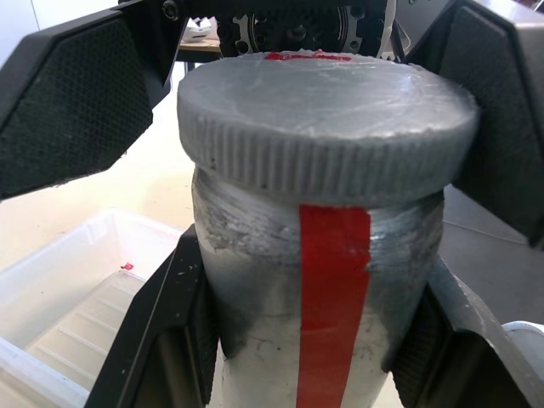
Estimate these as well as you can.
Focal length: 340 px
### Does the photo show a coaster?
No

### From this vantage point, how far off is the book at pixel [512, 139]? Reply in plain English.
I'd need a view that shows the book, and this one doesn't.

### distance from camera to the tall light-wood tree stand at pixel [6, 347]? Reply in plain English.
I don't see any tall light-wood tree stand in this image.

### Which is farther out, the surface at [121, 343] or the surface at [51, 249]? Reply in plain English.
The surface at [51, 249] is further away.

